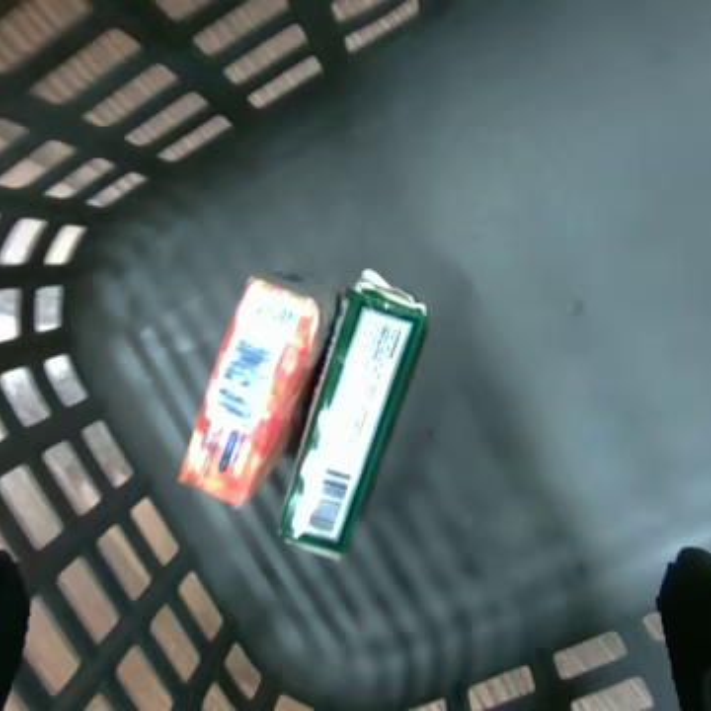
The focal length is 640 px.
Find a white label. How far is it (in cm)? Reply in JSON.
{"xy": [348, 421], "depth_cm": 21.7}
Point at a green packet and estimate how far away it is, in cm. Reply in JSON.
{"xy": [378, 332], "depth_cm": 21.1}
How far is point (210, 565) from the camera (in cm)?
27.0
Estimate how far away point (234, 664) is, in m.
0.26
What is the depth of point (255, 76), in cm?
19.5
